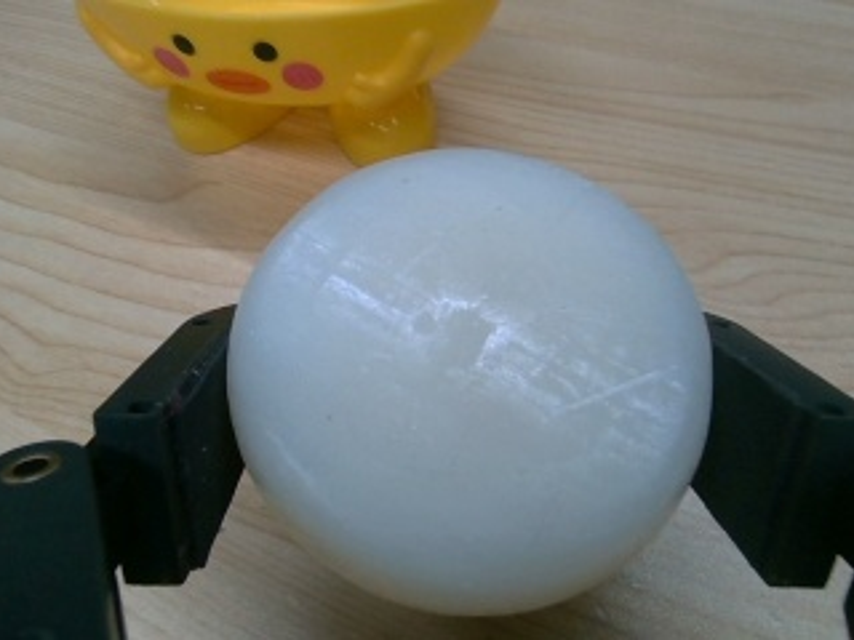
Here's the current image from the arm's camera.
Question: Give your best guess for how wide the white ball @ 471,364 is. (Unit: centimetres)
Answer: I'd put it at 6.0 cm.

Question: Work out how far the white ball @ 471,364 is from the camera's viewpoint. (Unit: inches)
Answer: It's about 2.7 in away.

